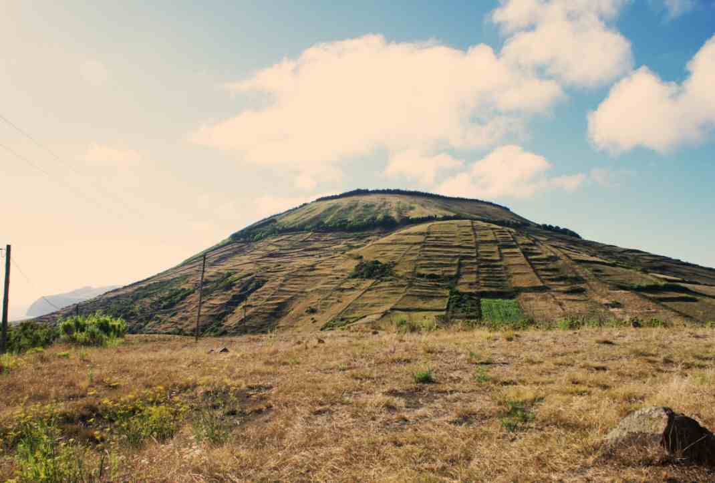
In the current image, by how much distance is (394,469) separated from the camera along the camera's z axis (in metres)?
5.88

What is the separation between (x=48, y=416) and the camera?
9.23m

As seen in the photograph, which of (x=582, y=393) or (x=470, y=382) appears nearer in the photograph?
(x=582, y=393)

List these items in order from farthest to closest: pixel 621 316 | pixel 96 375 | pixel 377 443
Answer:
pixel 621 316 → pixel 96 375 → pixel 377 443

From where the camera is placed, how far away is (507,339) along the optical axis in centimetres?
1780

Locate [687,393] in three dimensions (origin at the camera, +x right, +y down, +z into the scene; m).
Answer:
(7.33, 3.37, 8.15)

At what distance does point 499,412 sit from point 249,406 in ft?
21.2

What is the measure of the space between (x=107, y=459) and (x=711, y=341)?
21.0m

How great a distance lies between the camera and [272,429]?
312 inches

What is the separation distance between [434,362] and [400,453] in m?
7.72

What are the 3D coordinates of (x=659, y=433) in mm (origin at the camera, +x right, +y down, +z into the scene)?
(4470, 2851, 5434)

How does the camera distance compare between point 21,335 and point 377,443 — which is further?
point 21,335

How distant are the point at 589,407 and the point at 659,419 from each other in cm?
243

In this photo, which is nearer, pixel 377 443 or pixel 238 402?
pixel 377 443

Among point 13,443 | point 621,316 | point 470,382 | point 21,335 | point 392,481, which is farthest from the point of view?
point 621,316

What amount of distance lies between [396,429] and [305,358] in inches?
335

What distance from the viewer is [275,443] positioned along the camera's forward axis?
726cm

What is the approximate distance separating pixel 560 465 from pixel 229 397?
29.0 feet

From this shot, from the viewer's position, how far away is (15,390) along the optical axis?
11500 millimetres

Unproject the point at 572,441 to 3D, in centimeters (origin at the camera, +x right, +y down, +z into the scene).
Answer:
(375, 349, 640)

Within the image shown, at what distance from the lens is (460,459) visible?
240 inches

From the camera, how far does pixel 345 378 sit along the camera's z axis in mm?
11938

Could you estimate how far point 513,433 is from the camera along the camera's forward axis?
700cm
